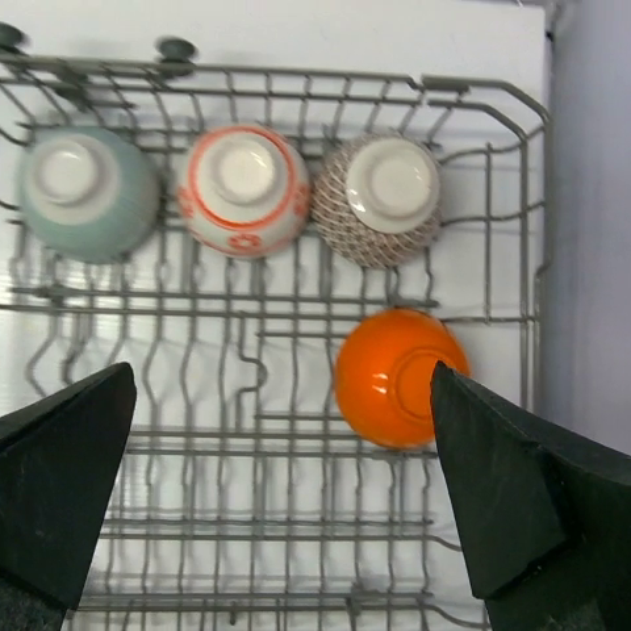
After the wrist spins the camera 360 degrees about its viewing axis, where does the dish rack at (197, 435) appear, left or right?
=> left
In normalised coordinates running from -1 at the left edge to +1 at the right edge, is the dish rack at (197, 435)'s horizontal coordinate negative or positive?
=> negative
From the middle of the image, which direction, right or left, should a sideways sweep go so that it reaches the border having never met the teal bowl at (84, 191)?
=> right
